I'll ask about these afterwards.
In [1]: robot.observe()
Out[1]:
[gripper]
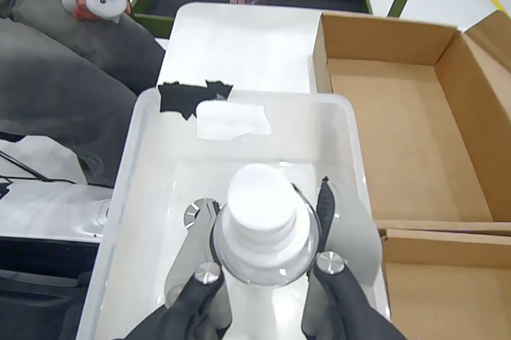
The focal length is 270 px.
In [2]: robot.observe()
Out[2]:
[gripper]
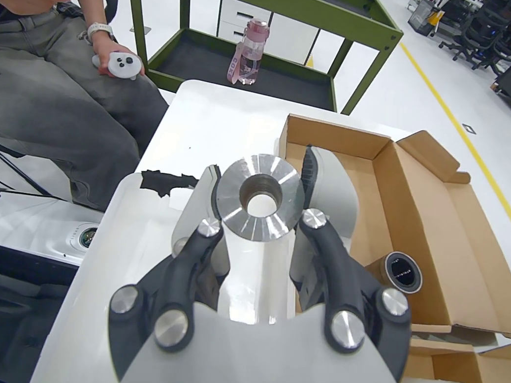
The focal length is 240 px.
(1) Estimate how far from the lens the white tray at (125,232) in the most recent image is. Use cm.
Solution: 31.1 centimetres
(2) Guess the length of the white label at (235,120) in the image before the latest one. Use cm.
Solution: 7.2 centimetres
